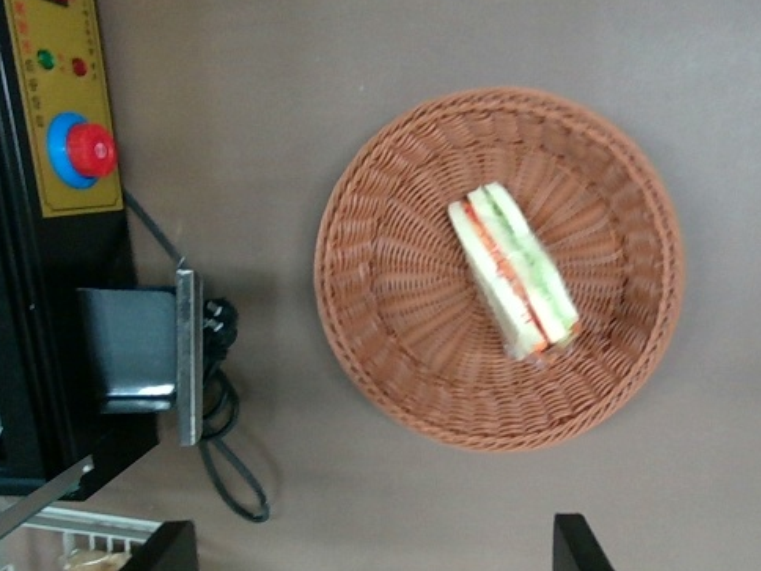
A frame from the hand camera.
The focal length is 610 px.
[request] Which edge of the photo, left or right, is the sandwich nearer to?
[reply] Right.
[request] Moving the sandwich the least distance sideways to touch a side border, which border, left or right, would it touch?
[reply] Right.
